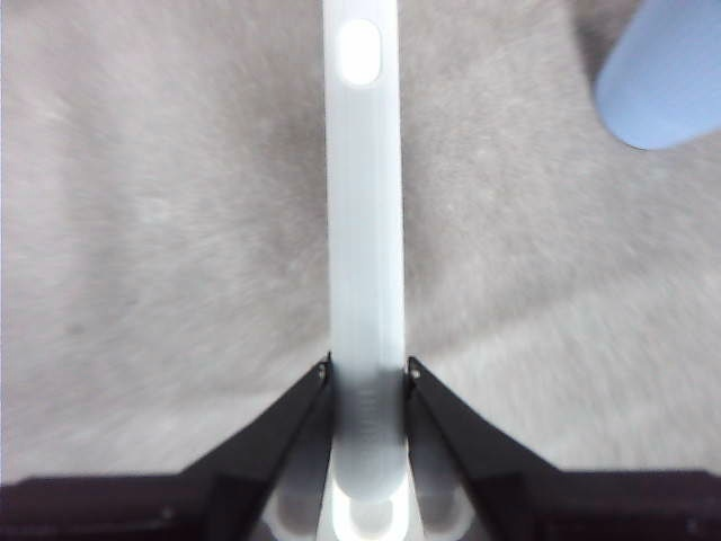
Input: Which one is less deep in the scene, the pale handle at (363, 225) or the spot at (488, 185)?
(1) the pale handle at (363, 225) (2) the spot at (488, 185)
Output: 1
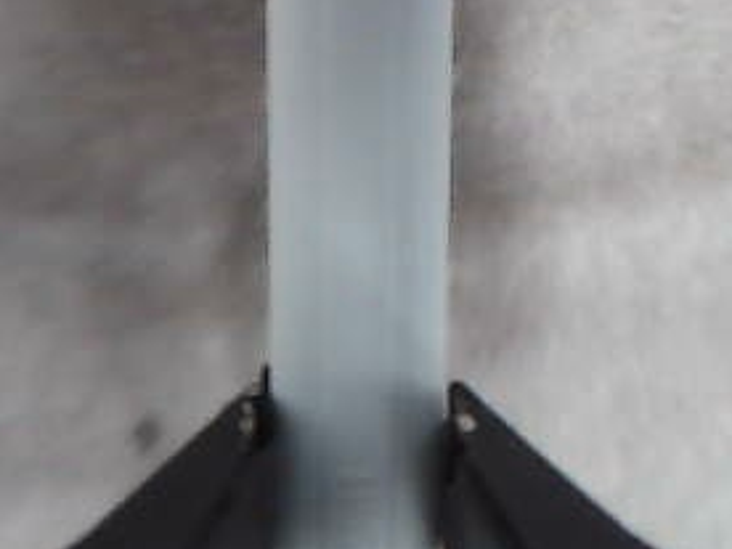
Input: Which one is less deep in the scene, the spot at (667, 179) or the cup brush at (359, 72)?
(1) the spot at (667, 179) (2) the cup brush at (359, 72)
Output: 2
